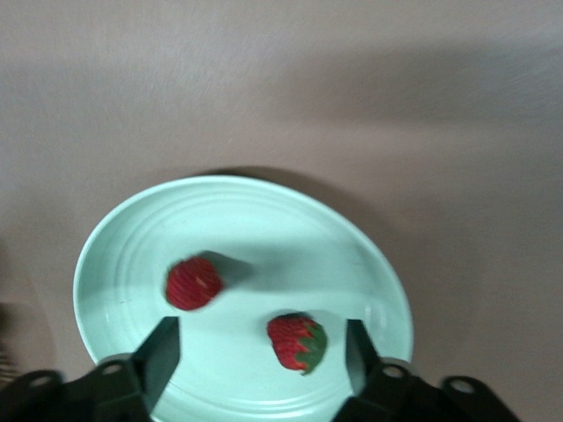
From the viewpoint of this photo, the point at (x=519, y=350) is 8.1 inches away.
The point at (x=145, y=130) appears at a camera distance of 7.2 inches.
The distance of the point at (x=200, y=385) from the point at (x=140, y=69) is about 8.1 inches.
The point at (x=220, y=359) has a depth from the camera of 9.1 inches.
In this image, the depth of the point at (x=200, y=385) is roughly 9.4 inches.
